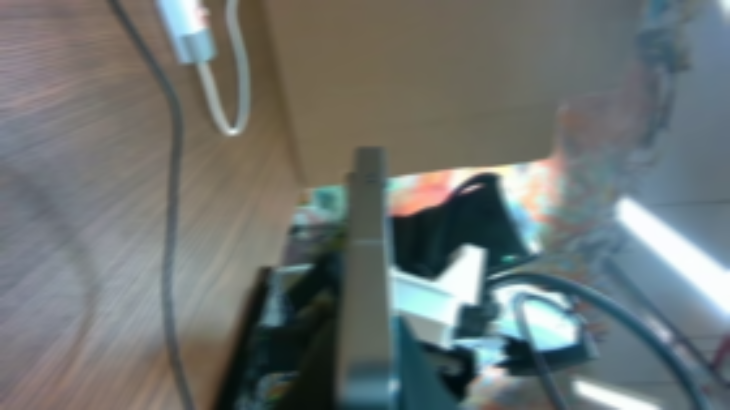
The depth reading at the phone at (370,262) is 7.9 cm.
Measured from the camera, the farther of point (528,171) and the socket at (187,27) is point (528,171).
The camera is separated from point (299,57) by 80.9 cm.
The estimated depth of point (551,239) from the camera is 293.0 cm.
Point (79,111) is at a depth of 26.6 cm.
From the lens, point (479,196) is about 24.6 cm away.
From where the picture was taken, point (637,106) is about 245.7 cm away.
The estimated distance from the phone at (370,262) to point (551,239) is 322.0 cm.
